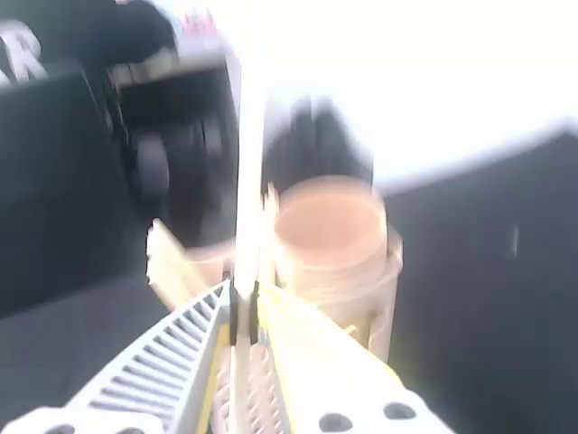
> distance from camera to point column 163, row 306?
47.0 cm.
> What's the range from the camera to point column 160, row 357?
8.8 cm.
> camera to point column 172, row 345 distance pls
9.1 cm.
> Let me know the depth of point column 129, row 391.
7.6 cm.
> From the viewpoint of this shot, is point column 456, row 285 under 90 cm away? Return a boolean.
True
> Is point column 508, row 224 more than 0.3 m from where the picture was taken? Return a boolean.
True
